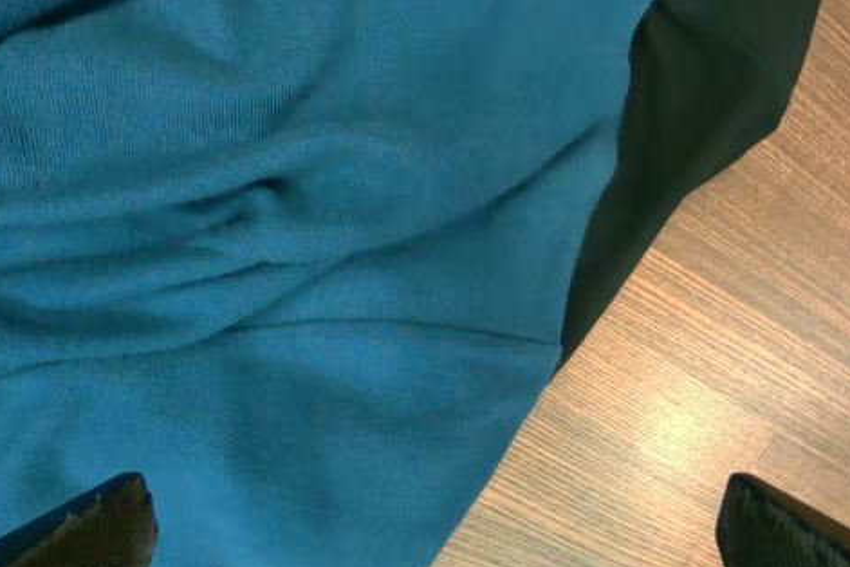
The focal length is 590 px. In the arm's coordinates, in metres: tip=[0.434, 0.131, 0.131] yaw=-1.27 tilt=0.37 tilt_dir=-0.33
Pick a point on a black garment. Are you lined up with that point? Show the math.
Black garment: pixel (726, 24)
Where the gripper would land: (367, 345)
Gap right in the image ≈ 0.135 m
Gap up in the image ≈ 0.116 m
Image right, in the arm's axes = (cos(yaw), sin(yaw)) = (cos(-1.27), sin(-1.27)) = (0.296, -0.955)
Image up, in the arm's axes = (-sin(yaw), cos(yaw)) = (0.955, 0.296)
Move = gap right * image right + gap up * image up = 0.135 * (0.296, -0.955) + 0.116 * (0.955, 0.296) = (0.151, -0.095) m
Goal = tip + move = (0.434, 0.131) + (0.151, -0.095) = (0.585, 0.036) m
Length of the move = sqrt(0.151^2 + (-0.095)^2) = 0.178 m
Lined up (within 0.02 m)? 0.178 >= 0.02, so no
